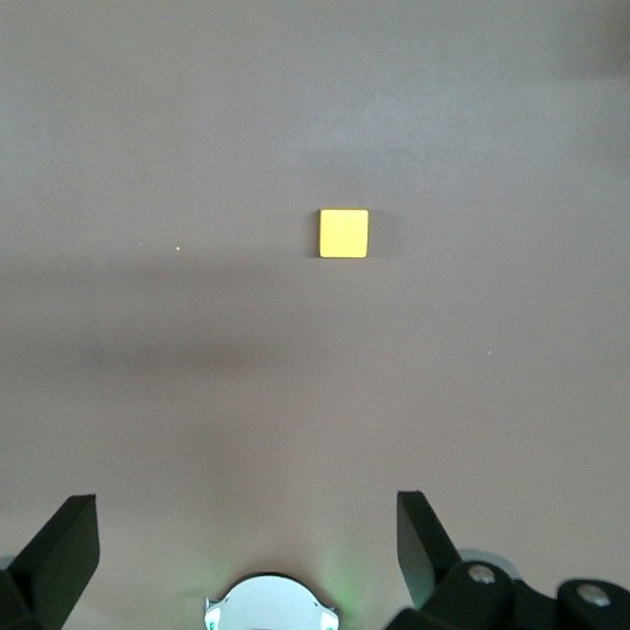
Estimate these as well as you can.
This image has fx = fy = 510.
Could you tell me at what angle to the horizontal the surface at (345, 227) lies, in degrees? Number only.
5
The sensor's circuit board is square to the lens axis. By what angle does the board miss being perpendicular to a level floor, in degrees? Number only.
75
